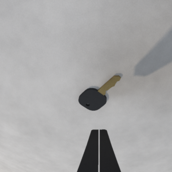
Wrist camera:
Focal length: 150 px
Depth of the key seen at (97, 95) from the viewer? A rough figure will do.
=> 6 in
For this image, determine the depth of the spot at pixel (48, 100). A rough figure will do.
=> 7 in
How far is the spot at pixel (60, 141) from where the picture was taken? A rough figure will do.
=> 9 in
Based on this photo, what's the distance between the key seen at (97, 95) and the spot at pixel (151, 29)? A rough figure will do.
=> 3 in
How much farther from the viewer is the spot at pixel (26, 50) than the spot at pixel (151, 29)? A rough figure will do.
=> 1 in
For my depth test, please say which of the spot at pixel (171, 28) and the spot at pixel (22, 47) is the farther object.
=> the spot at pixel (22, 47)
distance camera the spot at pixel (29, 82)
A rough figure will do.
=> 6 in
